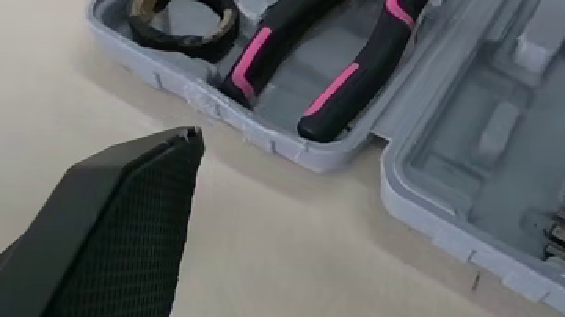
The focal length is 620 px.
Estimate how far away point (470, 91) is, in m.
0.243
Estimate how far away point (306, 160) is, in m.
0.212
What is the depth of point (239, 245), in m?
0.204
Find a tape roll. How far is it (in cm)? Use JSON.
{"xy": [146, 18], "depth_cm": 24.5}
